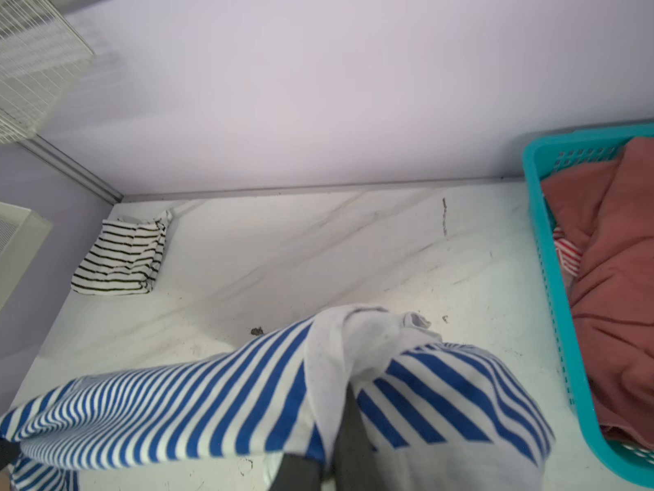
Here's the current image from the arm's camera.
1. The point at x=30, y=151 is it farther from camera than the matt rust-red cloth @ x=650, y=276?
Yes.
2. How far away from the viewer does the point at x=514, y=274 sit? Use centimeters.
40.8 centimeters.
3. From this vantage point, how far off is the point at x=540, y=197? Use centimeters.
33.5 centimeters.
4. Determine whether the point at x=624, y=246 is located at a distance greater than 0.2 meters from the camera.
Yes.
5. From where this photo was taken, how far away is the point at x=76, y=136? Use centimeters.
57.9 centimeters.
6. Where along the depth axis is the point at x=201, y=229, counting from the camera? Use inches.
24.2 inches.
